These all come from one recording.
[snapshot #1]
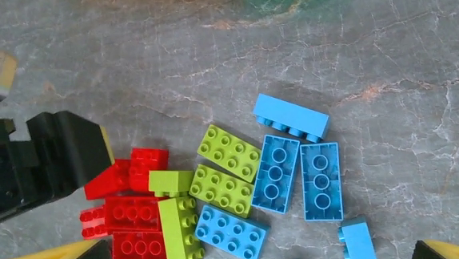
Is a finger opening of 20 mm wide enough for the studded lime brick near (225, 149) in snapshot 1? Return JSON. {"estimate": false}
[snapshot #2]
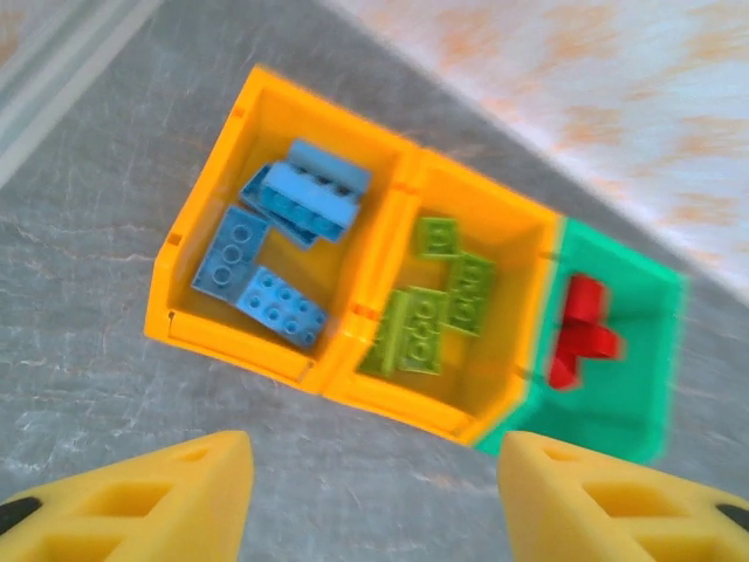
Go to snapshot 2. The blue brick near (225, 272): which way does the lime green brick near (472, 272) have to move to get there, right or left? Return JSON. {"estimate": "left"}
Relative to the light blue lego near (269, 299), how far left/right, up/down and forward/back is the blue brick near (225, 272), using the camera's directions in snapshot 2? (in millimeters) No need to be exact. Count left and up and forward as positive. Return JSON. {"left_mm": 32, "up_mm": 18, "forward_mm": 7}
